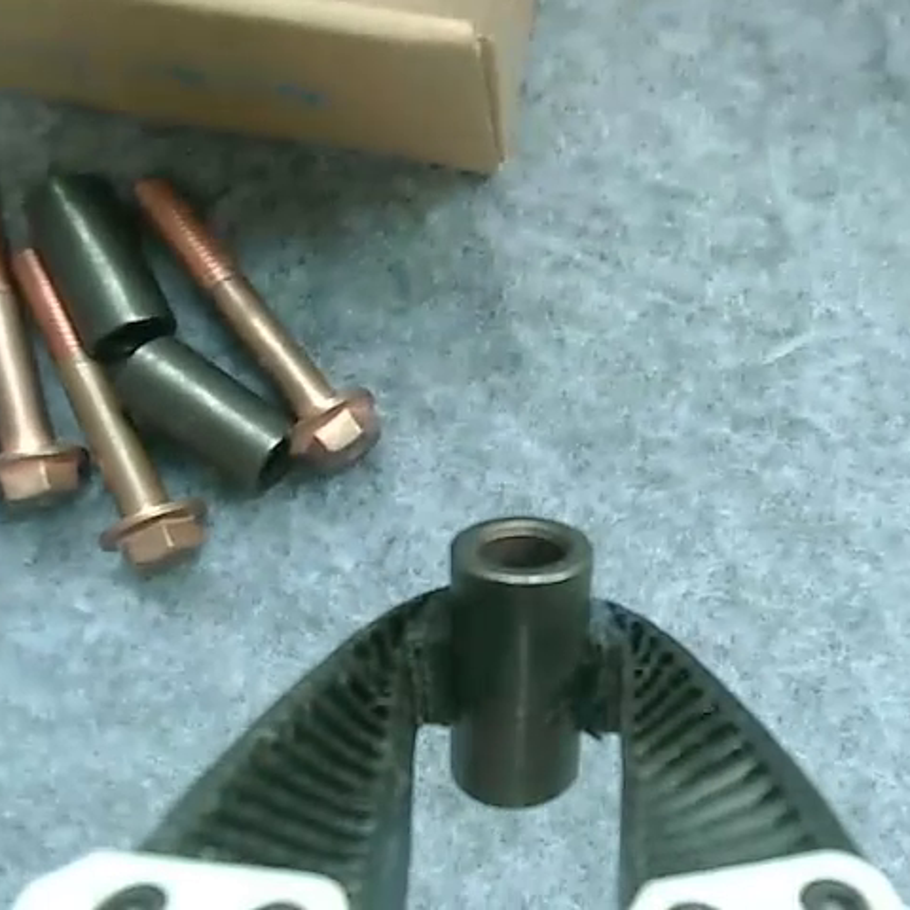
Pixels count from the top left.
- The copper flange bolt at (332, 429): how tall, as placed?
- 0.7 inches
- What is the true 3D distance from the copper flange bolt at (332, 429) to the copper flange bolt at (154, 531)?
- 1.6 inches
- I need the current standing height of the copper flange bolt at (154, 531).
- 0.7 inches
